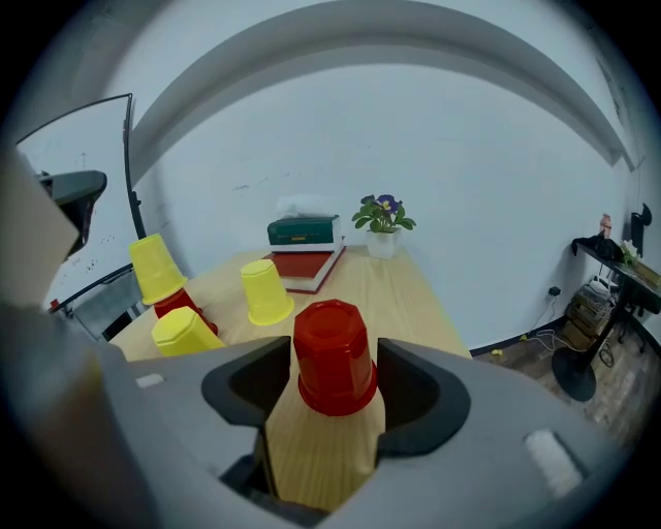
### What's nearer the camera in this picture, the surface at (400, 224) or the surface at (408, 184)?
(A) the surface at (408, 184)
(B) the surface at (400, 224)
B

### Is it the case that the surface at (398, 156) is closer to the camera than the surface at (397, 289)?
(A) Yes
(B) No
B

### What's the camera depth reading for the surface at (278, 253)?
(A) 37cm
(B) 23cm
A

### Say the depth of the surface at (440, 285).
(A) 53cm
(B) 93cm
A

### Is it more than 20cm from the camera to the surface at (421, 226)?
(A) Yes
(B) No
A

